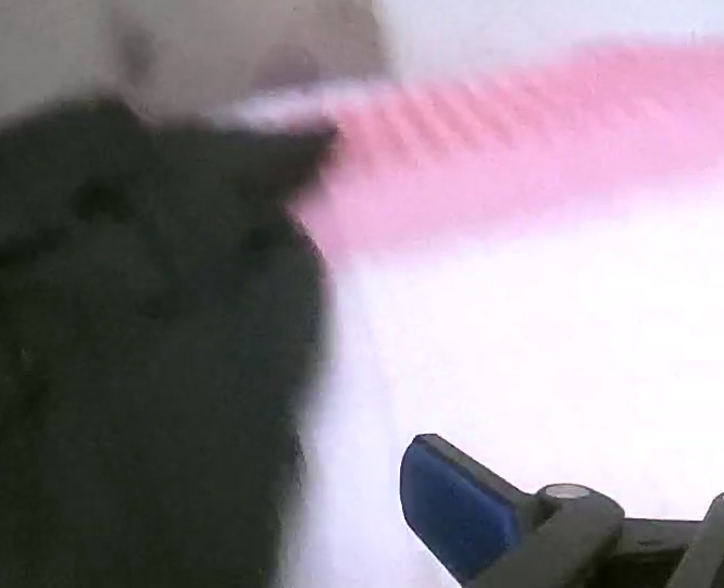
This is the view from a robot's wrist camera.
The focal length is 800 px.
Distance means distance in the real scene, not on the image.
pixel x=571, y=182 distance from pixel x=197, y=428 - 10.9 inches
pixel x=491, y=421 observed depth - 12.0 inches
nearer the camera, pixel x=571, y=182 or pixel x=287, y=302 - pixel x=287, y=302
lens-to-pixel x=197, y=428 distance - 11.4 inches
